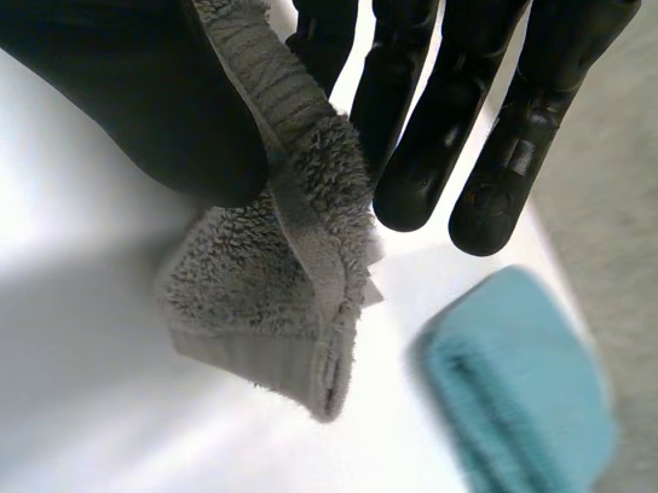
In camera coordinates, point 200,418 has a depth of 11 inches.
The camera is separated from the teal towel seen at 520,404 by 14 inches.
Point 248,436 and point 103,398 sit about 3 inches from each other.
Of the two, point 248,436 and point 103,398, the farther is point 248,436.
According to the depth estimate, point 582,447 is 16 inches from the camera.
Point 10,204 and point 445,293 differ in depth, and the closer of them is point 10,204.
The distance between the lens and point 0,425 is 8 inches.
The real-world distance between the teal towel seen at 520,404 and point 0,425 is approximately 12 inches.
